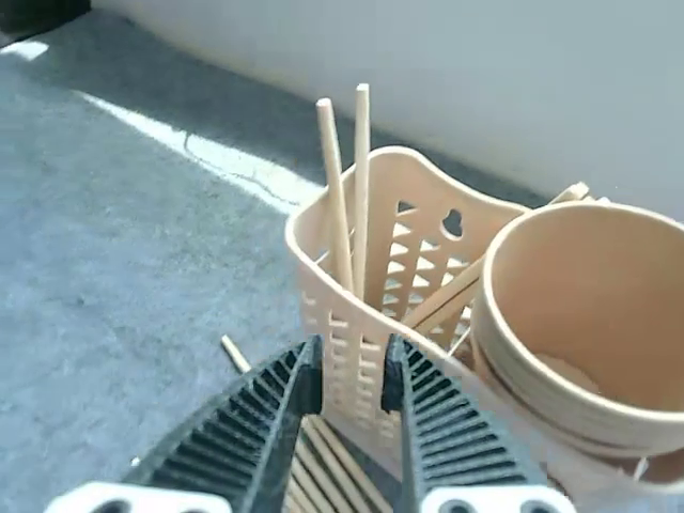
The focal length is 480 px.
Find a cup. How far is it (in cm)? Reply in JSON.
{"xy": [599, 300], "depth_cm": 17.7}
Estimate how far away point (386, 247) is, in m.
0.247
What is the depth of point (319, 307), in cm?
18.8
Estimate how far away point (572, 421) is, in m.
0.123
